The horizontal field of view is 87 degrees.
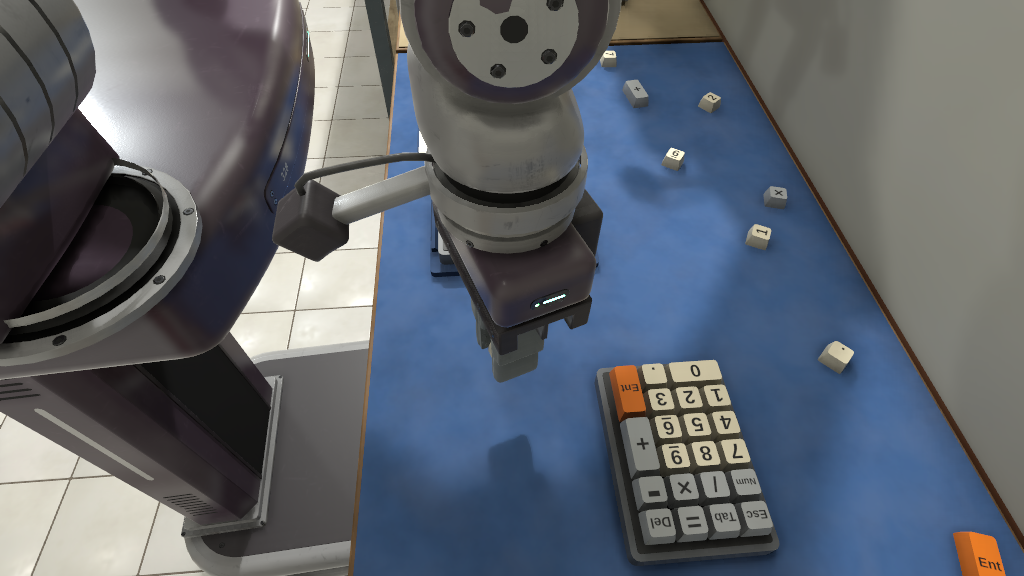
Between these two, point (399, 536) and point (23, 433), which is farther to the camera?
point (23, 433)

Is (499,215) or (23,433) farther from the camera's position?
(23,433)

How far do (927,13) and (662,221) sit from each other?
9.32 inches

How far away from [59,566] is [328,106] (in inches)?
58.59

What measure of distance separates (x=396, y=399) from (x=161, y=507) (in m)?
1.02

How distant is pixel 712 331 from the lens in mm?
431

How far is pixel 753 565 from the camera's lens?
13.01 inches

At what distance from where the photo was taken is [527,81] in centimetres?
16.8

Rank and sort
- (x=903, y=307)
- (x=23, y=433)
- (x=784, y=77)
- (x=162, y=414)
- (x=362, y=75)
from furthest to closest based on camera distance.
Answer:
1. (x=362, y=75)
2. (x=23, y=433)
3. (x=162, y=414)
4. (x=784, y=77)
5. (x=903, y=307)

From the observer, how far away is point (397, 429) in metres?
0.38

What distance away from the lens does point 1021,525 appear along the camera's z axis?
1.124 ft

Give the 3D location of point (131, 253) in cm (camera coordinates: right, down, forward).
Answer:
(-19.3, -1.8, 27.7)

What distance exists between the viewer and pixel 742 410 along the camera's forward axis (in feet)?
1.28

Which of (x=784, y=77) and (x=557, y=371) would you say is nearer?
(x=557, y=371)

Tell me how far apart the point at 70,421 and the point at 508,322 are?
543 mm

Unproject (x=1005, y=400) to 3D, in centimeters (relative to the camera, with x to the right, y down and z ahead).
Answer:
(31.5, 7.2, 34.8)

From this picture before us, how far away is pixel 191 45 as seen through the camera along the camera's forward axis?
15.59 inches

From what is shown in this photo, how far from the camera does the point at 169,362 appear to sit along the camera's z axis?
65.3cm

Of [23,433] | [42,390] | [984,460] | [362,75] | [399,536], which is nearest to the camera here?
[399,536]

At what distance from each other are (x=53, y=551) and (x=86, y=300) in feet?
3.90

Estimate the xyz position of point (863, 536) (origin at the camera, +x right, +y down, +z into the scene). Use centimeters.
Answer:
(22.0, 15.5, 34.1)

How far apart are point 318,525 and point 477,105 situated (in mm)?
860

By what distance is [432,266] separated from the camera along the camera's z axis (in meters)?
0.46
